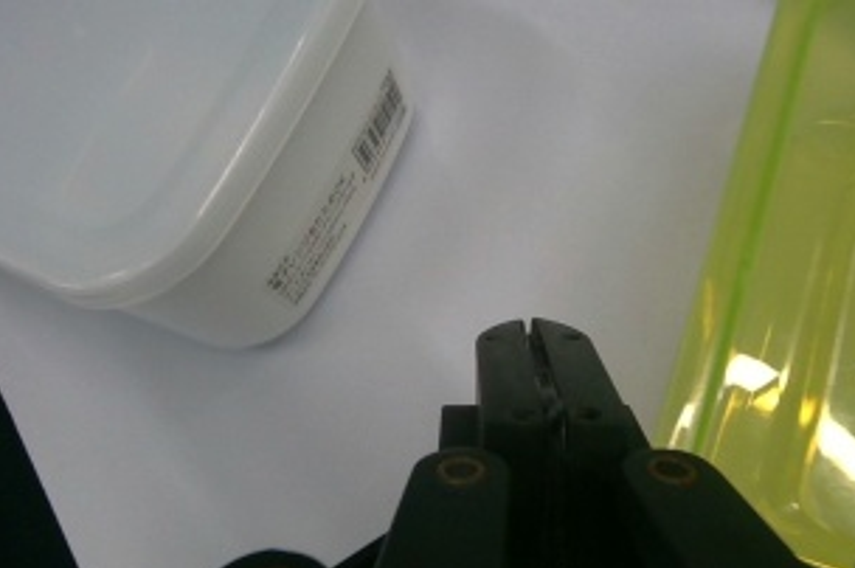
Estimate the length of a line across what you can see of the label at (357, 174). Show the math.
True span ~ 6.5 cm
Opposite edges: (285, 299), (401, 100)
Apparent span = sqrt((401 - 285)**2 + (299 - 100)**2) = 230 px
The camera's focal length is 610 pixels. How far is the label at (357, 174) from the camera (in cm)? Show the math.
Depth = focal length * true span / apparent span = 610 * 6.5 / 230 = 17.2 cm
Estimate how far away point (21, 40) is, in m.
0.144
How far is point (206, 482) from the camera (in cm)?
17.4
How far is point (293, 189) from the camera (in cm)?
14.4
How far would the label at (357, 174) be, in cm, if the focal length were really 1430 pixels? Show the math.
Depth = focal length * true span / apparent span = 1430 * 6.5 / 230 = 40.4 cm
